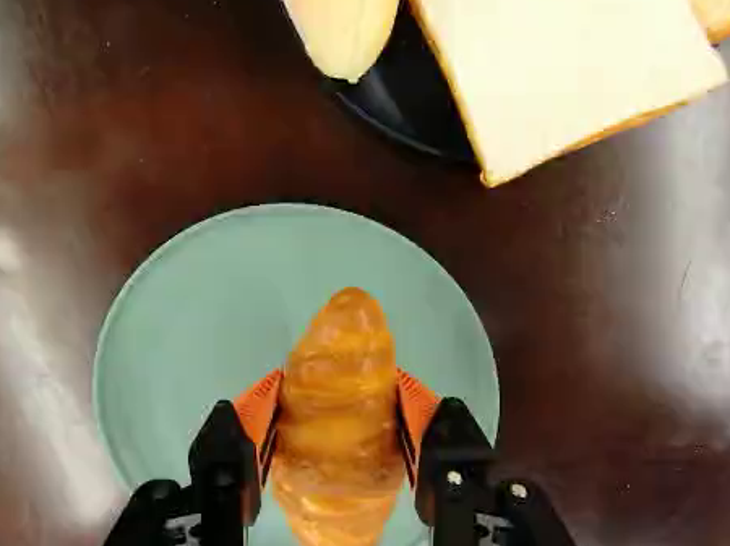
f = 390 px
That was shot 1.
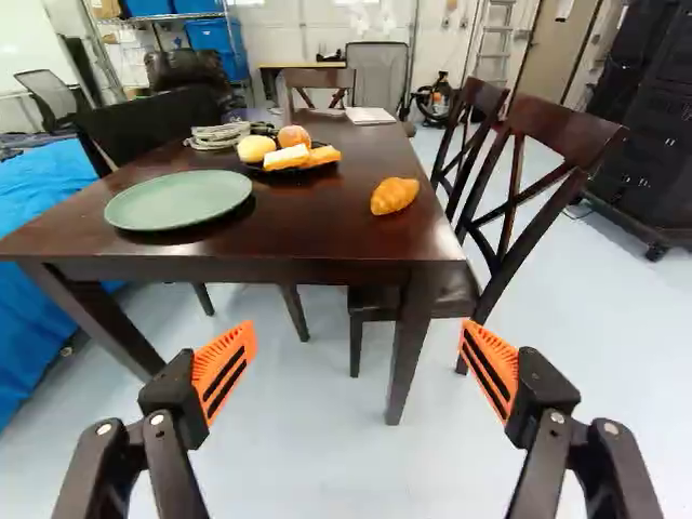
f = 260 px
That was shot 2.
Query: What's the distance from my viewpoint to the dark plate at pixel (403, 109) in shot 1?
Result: 22.8 cm
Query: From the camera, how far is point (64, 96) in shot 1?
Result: 22.5 cm
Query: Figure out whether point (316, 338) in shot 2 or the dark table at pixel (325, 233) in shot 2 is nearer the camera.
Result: the dark table at pixel (325, 233) in shot 2
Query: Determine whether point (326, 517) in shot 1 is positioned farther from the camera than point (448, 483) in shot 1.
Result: yes
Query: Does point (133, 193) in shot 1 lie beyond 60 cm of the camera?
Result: no
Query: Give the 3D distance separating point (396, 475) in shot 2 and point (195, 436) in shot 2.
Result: 87.6 cm
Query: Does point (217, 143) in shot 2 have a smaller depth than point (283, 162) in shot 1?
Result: no
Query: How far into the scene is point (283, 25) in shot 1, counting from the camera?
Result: 22.8 cm
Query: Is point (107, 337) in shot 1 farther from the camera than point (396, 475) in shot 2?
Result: no
